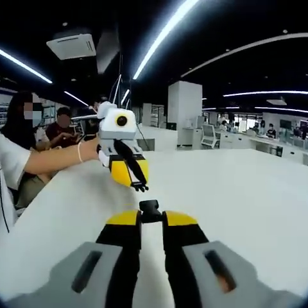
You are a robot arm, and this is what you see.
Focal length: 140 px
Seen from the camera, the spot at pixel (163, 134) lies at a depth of 2.1 metres.
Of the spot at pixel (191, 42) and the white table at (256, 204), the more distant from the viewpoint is the spot at pixel (191, 42).
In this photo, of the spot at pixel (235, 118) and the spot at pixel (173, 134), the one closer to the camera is the spot at pixel (173, 134).
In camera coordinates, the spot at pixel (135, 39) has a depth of 2.2 metres.
